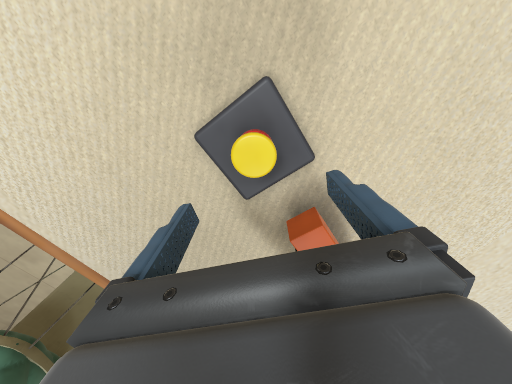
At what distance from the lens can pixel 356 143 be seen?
24.3 centimetres

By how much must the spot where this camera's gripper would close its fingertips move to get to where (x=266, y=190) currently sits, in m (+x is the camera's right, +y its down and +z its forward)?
(0.014, -0.007, 0.128)

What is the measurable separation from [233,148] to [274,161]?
0.05 metres

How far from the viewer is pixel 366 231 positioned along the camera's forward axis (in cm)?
9.3

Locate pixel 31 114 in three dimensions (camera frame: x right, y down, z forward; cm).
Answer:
(-29.5, -10.2, 24.3)

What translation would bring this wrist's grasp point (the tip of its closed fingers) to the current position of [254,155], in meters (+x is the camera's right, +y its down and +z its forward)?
(-0.004, -0.045, 0.051)

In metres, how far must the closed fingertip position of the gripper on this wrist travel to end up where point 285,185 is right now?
0.13

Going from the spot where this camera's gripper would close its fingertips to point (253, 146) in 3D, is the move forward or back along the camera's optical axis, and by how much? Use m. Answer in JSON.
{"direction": "forward", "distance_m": 0.047}

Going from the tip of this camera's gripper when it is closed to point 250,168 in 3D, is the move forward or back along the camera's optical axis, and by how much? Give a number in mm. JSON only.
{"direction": "forward", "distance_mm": 59}

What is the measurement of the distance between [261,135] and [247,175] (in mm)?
48

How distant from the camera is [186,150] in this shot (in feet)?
0.84

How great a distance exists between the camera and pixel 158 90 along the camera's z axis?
0.22m

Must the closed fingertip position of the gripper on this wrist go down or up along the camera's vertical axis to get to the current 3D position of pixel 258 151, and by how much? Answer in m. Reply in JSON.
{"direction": "up", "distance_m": 0.049}

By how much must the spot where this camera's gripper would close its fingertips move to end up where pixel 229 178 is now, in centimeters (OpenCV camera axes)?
(-4.0, -2.4, 11.0)

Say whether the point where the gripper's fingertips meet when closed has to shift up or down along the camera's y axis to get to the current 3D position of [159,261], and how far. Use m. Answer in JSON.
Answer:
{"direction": "down", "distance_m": 0.034}

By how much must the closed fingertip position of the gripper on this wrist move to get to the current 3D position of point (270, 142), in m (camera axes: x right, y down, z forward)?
(0.014, -0.058, 0.045)

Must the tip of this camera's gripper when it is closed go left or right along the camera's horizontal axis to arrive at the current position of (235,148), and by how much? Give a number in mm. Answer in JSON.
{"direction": "left", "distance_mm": 24}

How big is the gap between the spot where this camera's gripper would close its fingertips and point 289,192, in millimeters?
137

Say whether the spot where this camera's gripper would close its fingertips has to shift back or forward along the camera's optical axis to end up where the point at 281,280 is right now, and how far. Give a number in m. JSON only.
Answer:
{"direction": "back", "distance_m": 0.097}

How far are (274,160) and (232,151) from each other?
4.8 centimetres
